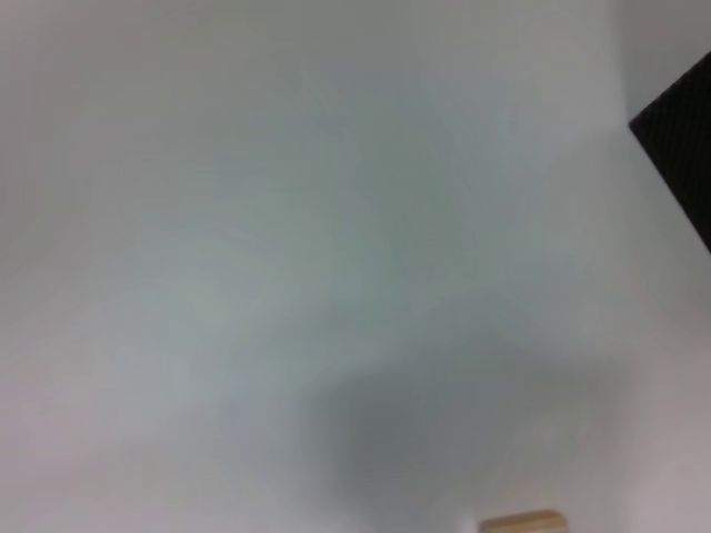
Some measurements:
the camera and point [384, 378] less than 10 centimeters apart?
No.
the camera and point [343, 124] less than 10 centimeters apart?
No.
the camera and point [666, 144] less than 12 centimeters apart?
No.
